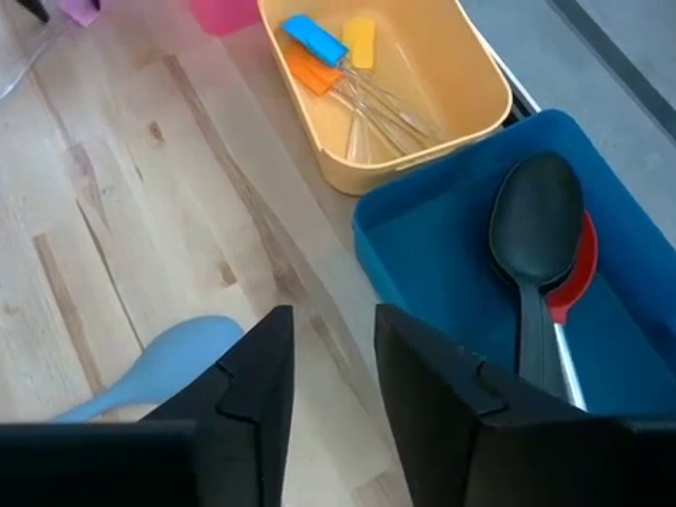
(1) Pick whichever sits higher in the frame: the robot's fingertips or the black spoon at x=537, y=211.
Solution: The black spoon at x=537, y=211
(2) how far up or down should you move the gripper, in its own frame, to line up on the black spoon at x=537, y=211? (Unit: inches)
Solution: 1.4 in down
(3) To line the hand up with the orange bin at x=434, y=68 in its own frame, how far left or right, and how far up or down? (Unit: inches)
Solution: 4.2 in to the right and 2.6 in up
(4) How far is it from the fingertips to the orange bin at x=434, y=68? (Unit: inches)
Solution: 14.0 in
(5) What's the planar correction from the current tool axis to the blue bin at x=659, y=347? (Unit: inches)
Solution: 10.4 in to the right and 5.3 in down
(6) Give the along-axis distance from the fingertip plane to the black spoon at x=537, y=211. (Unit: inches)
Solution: 9.2 in
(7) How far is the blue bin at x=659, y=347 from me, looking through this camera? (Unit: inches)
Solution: 13.6 in
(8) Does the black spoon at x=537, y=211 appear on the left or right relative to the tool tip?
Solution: Right
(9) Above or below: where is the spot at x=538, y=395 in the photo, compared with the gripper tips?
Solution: Below
